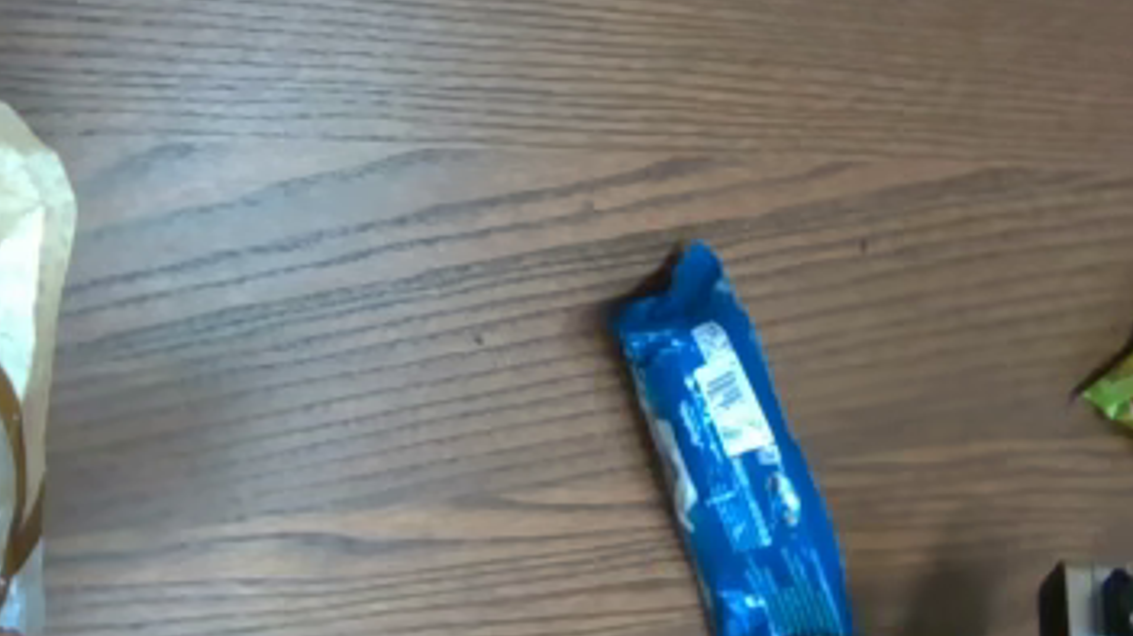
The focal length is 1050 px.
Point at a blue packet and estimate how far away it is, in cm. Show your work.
Location: (753, 511)
Edges: (684, 522), (812, 480)
Size in pixels = √((812 - 684)² + (522 - 480)²) = 135 px
Actual size ≈ 4.9 cm
Depth = focal length × actual size / size in pixels = 1050 × 4.9 / 135 = 38.1 cm
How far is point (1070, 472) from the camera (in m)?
0.481
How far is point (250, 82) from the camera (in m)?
0.327
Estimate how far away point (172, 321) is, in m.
0.322
